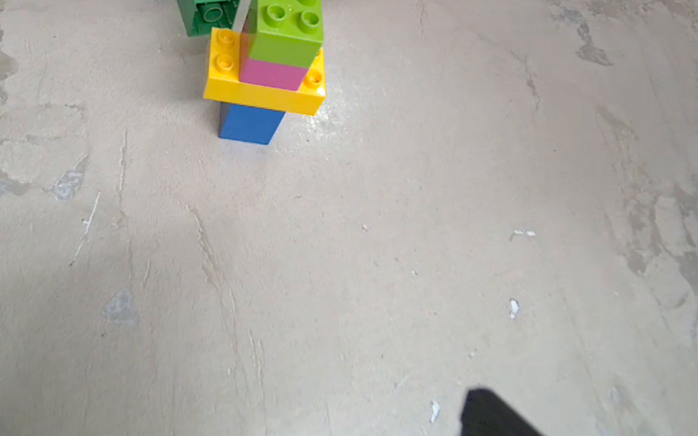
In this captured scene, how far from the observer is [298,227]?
0.28m

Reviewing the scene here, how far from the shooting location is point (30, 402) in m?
0.20

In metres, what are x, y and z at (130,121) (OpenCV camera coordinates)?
(-0.127, -0.051, 0.262)

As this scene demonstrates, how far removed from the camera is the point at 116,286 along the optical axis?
0.23 metres

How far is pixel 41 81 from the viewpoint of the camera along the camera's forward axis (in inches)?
9.75

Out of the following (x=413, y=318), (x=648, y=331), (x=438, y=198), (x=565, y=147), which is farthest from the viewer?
(x=565, y=147)

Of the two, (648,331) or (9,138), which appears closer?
(9,138)

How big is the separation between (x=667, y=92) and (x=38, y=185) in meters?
0.48

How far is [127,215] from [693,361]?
1.126 ft

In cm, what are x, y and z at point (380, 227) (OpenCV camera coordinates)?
(1.5, 0.4, 30.6)

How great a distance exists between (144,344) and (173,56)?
0.16 meters

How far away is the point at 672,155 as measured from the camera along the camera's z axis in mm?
431

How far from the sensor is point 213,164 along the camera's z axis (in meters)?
0.28

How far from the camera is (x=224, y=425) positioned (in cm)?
23.6

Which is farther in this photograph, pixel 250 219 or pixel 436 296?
pixel 436 296

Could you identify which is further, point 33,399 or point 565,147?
point 565,147

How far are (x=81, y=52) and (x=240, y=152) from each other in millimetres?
115

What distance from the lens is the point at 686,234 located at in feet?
1.32

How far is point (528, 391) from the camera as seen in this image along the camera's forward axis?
1.010ft

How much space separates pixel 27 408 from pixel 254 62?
17.8 centimetres

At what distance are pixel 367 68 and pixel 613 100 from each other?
0.676 ft

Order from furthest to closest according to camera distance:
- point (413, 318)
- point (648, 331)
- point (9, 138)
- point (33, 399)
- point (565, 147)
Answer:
point (565, 147) → point (648, 331) → point (413, 318) → point (9, 138) → point (33, 399)

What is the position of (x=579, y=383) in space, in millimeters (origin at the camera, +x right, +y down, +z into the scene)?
(120, 81, 324)
